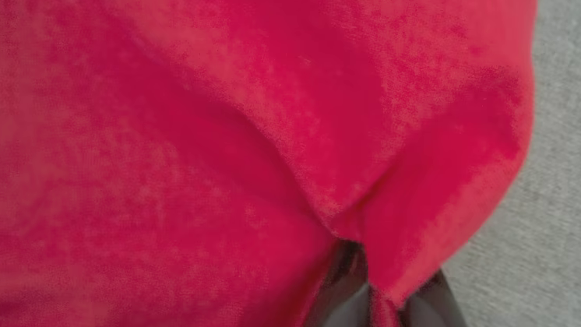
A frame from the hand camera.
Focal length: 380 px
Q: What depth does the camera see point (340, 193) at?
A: approximately 3.5 in
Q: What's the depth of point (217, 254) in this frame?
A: approximately 3.7 in
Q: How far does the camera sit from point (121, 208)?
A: approximately 3.9 in
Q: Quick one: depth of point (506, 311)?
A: approximately 3.7 in
